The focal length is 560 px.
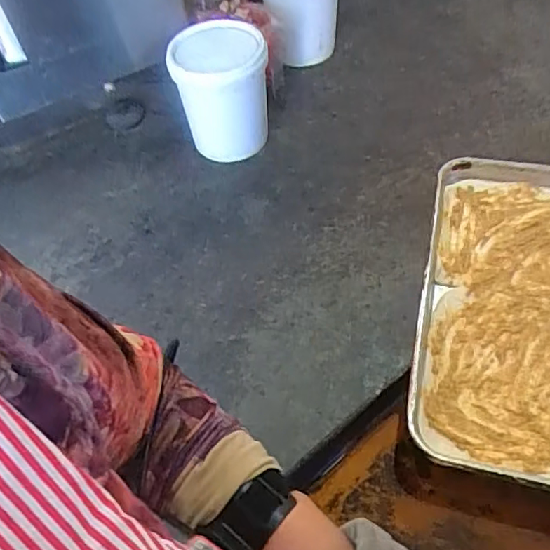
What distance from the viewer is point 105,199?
5.979 ft

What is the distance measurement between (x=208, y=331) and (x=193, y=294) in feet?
0.387

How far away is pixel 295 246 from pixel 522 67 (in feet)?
3.805

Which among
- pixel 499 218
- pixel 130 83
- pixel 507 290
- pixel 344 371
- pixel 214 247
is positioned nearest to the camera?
pixel 507 290

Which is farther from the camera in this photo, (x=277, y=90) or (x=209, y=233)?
(x=277, y=90)

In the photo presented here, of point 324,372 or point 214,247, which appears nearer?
point 324,372

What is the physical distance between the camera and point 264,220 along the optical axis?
1.799 m

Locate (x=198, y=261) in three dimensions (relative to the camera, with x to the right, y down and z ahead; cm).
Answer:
(-22.3, -4.0, 162.2)

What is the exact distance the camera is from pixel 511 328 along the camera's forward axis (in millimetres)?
601

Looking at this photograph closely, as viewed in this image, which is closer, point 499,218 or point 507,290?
point 507,290

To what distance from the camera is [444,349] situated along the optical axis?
1.956ft

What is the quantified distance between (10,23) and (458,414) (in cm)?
167.3

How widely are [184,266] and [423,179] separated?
2.816 feet

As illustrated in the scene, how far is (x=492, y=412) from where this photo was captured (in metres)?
0.550

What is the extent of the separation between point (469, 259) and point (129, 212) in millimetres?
1341

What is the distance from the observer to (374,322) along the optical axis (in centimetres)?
154.0

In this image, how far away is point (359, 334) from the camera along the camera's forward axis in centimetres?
154.0

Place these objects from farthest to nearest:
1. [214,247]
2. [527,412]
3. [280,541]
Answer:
[214,247] → [527,412] → [280,541]

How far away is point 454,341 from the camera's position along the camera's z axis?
600 millimetres

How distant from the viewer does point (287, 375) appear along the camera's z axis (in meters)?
1.483

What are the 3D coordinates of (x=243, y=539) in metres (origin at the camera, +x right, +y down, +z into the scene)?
(-0.020, 0.162, 0.343)

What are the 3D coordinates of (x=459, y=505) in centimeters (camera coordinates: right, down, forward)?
(18.8, 23.5, 57.0)

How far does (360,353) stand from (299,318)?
224 millimetres
